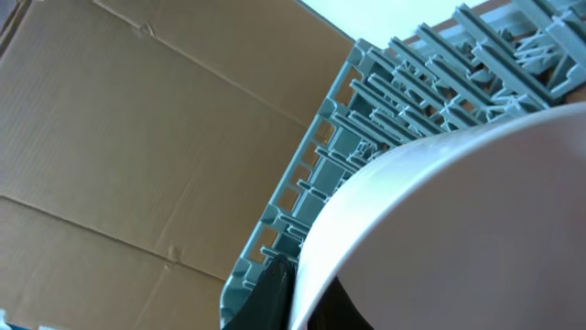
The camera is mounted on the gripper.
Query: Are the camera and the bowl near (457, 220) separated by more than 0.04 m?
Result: yes
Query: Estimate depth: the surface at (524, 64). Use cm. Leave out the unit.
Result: 25.2
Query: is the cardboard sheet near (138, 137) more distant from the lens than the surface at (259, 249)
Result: yes
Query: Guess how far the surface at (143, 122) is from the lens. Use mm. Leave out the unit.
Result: 563
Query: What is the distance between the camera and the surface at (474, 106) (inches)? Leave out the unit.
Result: 11.7
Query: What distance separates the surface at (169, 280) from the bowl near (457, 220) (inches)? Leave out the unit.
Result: 25.1
